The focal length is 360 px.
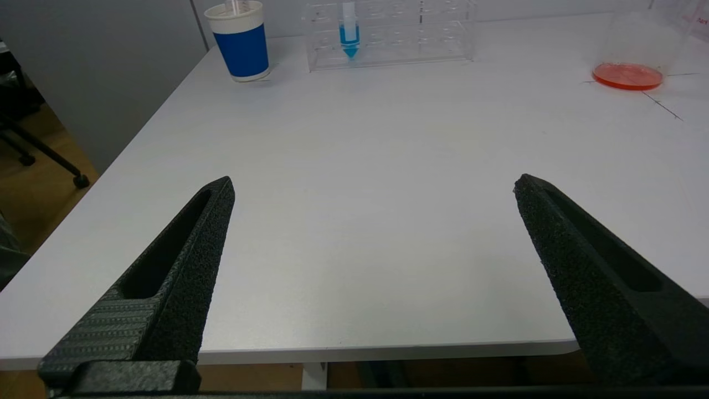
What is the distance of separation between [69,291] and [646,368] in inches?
13.17

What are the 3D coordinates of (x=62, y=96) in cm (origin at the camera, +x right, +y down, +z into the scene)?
(-67.5, -23.4, 82.7)

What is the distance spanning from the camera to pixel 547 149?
1.123ft

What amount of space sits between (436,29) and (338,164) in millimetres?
355

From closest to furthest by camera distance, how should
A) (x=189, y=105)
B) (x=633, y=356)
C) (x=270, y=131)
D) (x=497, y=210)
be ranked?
(x=633, y=356), (x=497, y=210), (x=270, y=131), (x=189, y=105)

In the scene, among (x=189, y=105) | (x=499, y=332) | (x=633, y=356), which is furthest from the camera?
(x=189, y=105)

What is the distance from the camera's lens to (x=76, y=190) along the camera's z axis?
5.417 feet

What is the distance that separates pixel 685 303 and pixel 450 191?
243mm

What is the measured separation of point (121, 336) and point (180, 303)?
0.015 m

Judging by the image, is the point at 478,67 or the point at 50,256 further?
the point at 478,67

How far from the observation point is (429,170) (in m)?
0.333

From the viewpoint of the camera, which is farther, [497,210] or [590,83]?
[590,83]

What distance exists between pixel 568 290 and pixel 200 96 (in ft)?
1.692

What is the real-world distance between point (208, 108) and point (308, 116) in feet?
0.469

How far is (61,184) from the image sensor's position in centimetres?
169.1

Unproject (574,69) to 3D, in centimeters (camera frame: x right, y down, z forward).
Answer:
(29.3, -16.7, 46.4)

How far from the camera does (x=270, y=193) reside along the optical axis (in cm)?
32.8

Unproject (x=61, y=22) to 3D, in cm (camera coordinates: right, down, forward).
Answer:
(-57.4, -34.5, 70.3)

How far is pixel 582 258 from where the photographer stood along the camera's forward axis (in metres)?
0.085

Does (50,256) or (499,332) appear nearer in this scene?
(499,332)

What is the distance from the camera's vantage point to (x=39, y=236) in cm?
146.0

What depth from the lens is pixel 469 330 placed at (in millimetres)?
215

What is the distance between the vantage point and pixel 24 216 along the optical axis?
1557 millimetres
